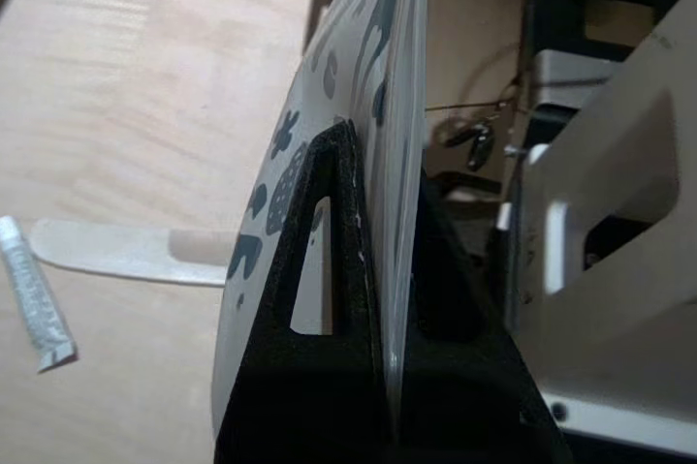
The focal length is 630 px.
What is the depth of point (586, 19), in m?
0.526
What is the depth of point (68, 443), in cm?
25.7
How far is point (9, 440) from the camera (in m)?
0.255
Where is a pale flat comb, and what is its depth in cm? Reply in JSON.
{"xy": [117, 251], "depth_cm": 29.2}
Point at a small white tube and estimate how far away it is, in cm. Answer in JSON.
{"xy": [33, 294], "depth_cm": 27.1}
